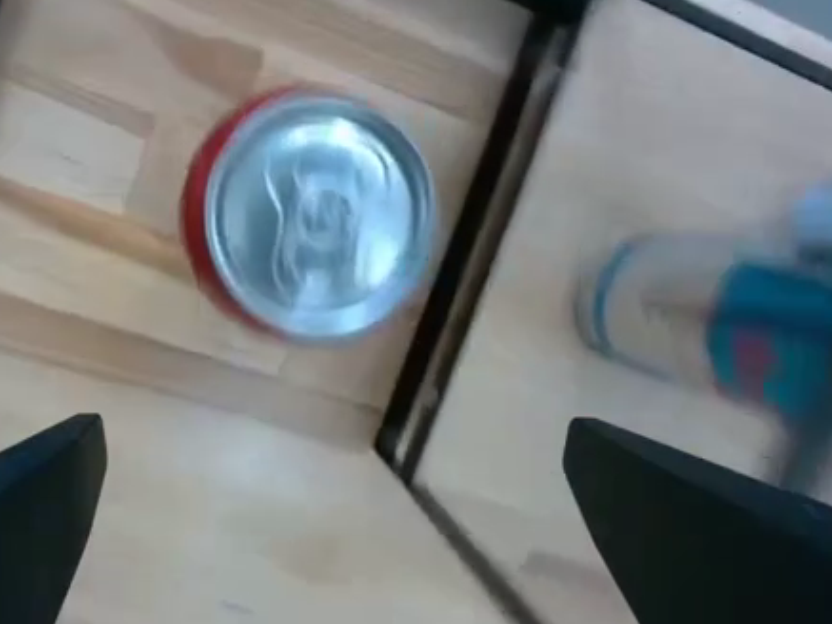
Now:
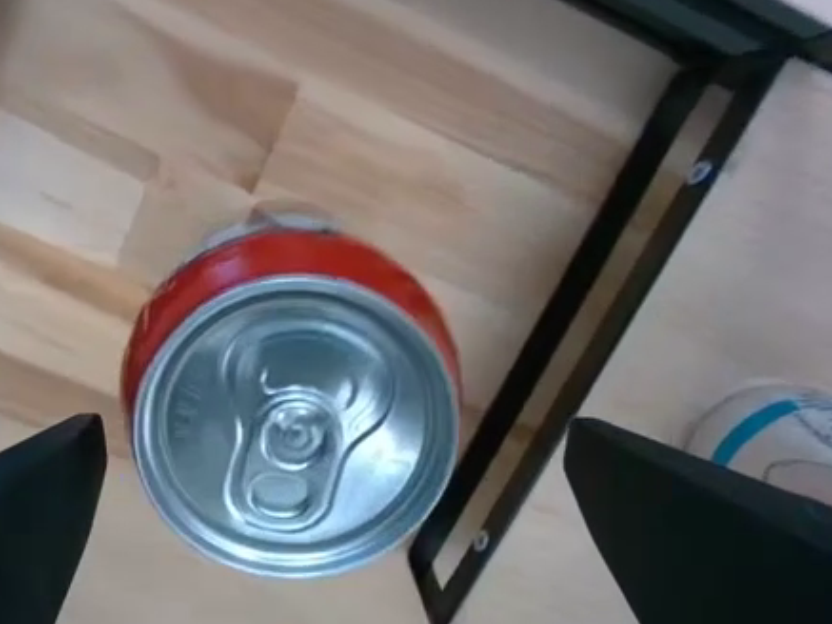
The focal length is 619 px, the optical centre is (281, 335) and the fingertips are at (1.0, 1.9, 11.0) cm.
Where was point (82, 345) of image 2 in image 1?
[97, 285]
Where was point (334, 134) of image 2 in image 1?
[293, 88]
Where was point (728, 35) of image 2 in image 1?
out of view
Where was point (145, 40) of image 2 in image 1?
[134, 21]
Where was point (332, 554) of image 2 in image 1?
[360, 307]
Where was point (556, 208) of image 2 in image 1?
[462, 132]
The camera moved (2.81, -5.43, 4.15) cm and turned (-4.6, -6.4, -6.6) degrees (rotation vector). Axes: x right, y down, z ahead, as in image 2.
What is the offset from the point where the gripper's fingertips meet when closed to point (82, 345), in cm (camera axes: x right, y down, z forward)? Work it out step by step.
In image 1: (97, 285)
Lens distortion: small
Without the rotation = (97, 285) rotated by (4.6, 6.4, 6.6) degrees = (178, 220)
Shift in y = 220 - 345 = -125 px
Pixels from centre = 220 - 335 = -115 px
Depth = (focal length * move down - pixels from centre * move ahead) / shift = (619 * (-5.43) - (-115) * 4.15) / (-125) = (-3361.17 - (-477.25)) / (-125) = -2883.92 / (-125) = 23.1 cm
Right of the camera = (x - centre x) * depth / focal length = (82 - 281) * 23.1 / 619 = -7.4 cm
Down from the camera = (y - centre y) * depth / focal length = (345 - 335) * 23.1 / 619 = 0.4 cm
Offset = (right, down, depth) - fingertips = (-7.4, 0.4, 23.1) - (1.0, 1.9, 11.0) = (-8.4, -1.5, 12.1) cm
Is that point where the fingertips would close? no
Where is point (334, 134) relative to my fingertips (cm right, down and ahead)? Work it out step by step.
In image 1: (293, 88)
Lens distortion: small
Without the rotation = (293, 88) rotated by (4.6, 6.4, 6.6) degrees = (397, 33)
Shift in y = 33 - 134 = -101 px
Pixels from centre = 33 - 335 = -302 px
Depth = (focal length * move down - pixels from centre * move ahead) / shift = (619 * (-5.43) - (-302) * 4.15) / (-101) = (-3361.17 - (-1253.3)) / (-101) = -2107.87 / (-101) = 20.9 cm
Right of the camera = (x - centre x) * depth / focal length = (334 - 281) * 20.9 / 619 = 1.8 cm
Down from the camera = (y - centre y) * depth / focal length = (134 - 335) * 20.9 / 619 = -6.8 cm
Offset = (right, down, depth) - fingertips = (1.8, -6.8, 20.9) - (1.0, 1.9, 11.0) = (0.8, -8.7, 9.9) cm
Is that point where the fingertips would close? no
